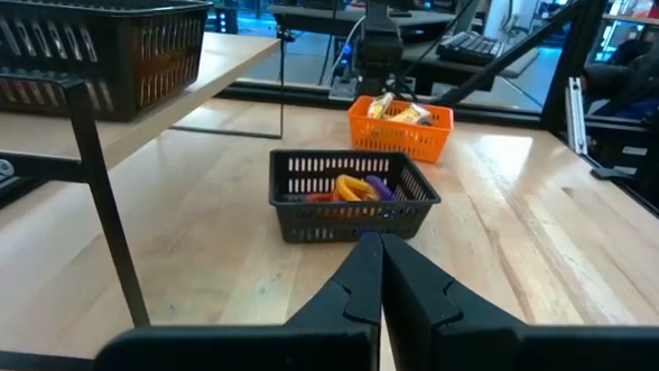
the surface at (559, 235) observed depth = 386 mm
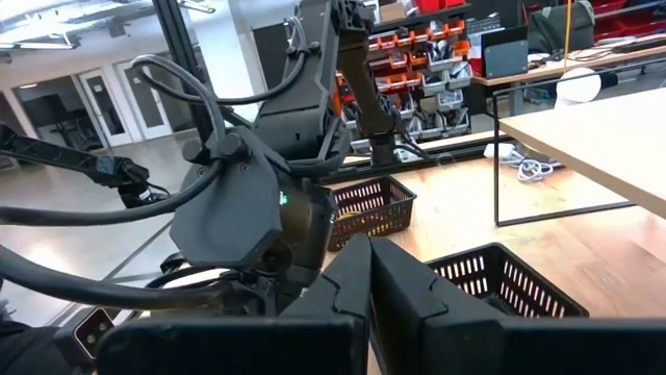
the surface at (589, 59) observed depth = 1946 mm
